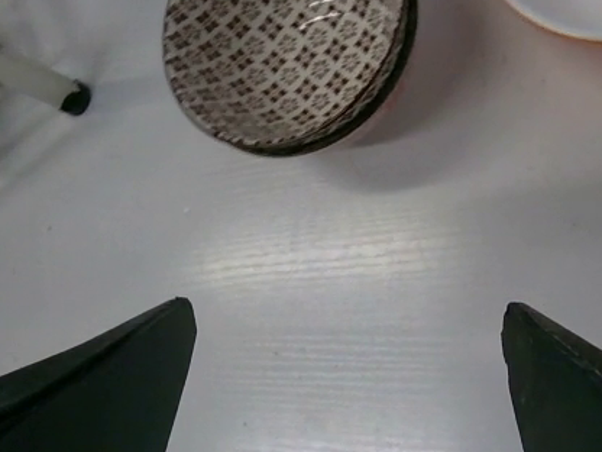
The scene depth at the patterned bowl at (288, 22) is 29.7 centimetres.
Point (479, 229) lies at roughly 26.6 centimetres from the camera.
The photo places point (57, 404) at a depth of 9.0 centimetres.
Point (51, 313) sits 37.9 centimetres from the camera.
